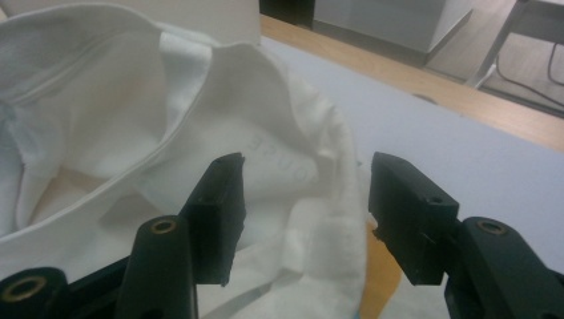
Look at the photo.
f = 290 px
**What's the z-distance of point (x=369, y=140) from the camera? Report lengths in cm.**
31.0

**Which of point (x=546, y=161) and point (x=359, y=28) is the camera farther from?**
point (x=359, y=28)

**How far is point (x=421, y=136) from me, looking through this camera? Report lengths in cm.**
31.3

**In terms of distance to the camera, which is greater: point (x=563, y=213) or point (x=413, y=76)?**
point (x=413, y=76)

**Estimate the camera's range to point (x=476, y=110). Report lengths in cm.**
37.2

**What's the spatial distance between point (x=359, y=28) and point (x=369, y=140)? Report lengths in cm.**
165.7

